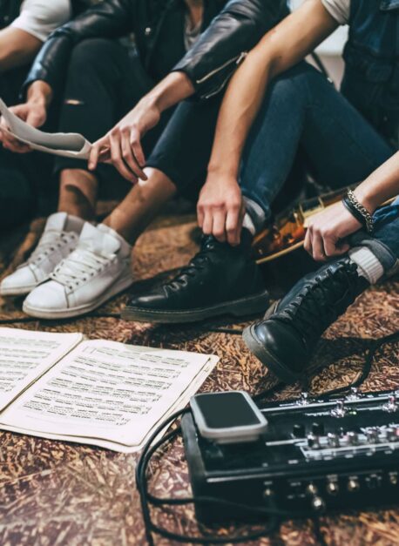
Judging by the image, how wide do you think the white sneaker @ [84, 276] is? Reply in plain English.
About 0.4 ft, judging by the image.
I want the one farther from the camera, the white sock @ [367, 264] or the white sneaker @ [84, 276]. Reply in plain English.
The farther one is the white sneaker.
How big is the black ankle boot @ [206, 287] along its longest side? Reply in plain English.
I'd guess 0.9 ft.
